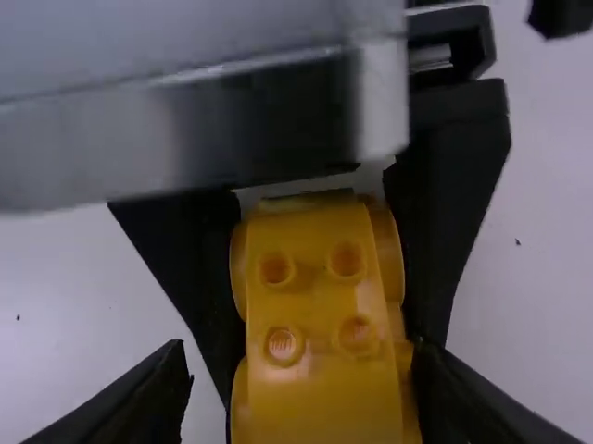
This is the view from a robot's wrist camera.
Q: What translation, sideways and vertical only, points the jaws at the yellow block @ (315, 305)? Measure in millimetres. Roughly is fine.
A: Needs 4 mm right and 17 mm up to point at the yellow block @ (315, 305).
